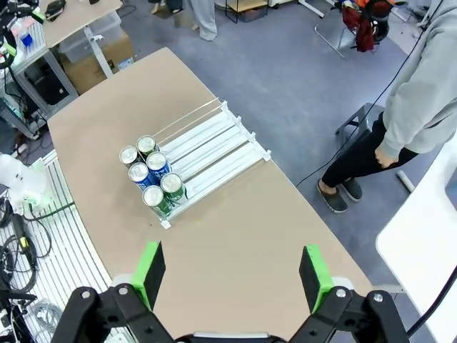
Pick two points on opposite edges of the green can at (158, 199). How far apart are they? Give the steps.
Actual span: about 4.3 cm
Edges: (151, 207), (164, 194)
Apparent span = sqrt((164 - 151)^2 + (207 - 194)^2) = 18 px
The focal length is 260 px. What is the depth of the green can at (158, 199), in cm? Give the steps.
Depth = focal length * actual span / apparent span = 260 * 4.3 / 18 = 62.1 cm
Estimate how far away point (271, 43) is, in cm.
218.0
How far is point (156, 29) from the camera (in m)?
2.26
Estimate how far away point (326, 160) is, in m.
1.77
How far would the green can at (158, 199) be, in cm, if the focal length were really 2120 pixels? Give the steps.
Depth = focal length * actual span / apparent span = 2120 * 4.3 / 18 = 506.4 cm
